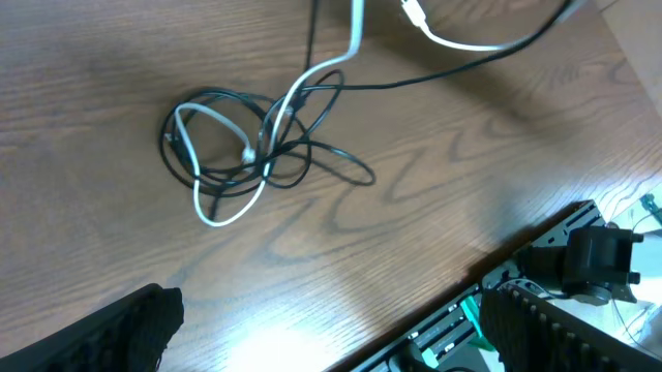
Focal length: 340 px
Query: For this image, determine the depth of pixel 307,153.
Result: From the lens, pixel 307,153 is about 18.2 in away.
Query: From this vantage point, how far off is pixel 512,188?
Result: By my estimate, pixel 512,188 is 22.1 in from the camera.
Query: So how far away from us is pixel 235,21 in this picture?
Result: Along the camera's viewing axis, pixel 235,21 is 18.6 in out.
